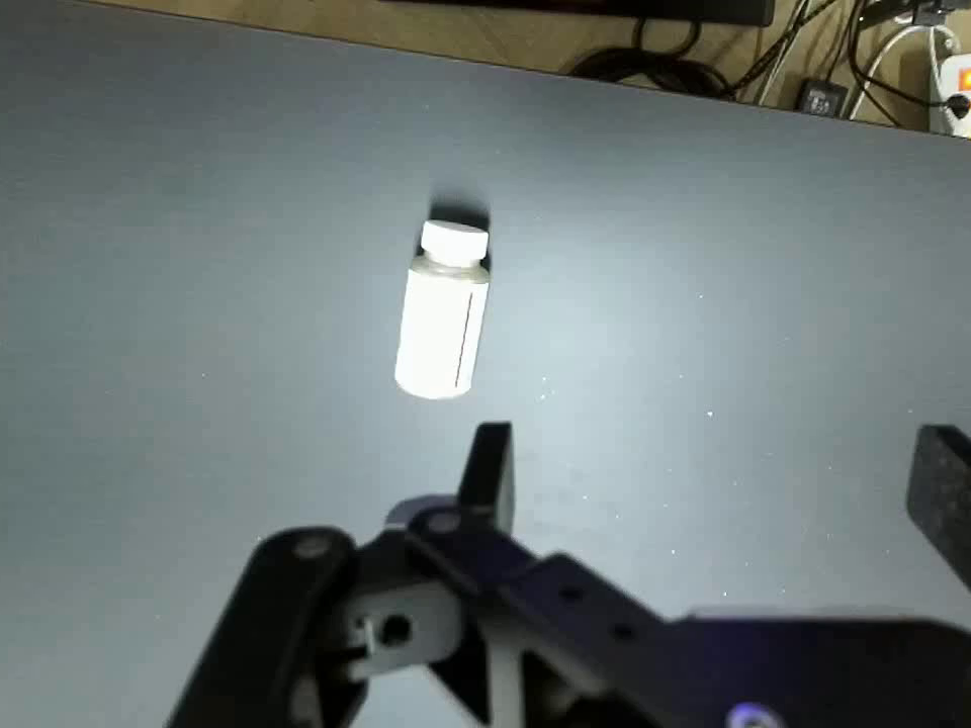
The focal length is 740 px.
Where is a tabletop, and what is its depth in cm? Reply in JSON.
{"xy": [736, 303], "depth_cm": 51.3}
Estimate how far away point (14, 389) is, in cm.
52.0
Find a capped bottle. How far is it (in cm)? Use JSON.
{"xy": [441, 313], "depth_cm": 46.6}
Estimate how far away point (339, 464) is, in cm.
54.3
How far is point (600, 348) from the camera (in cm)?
52.1
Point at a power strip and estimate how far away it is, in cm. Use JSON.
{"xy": [964, 85], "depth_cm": 123.6}
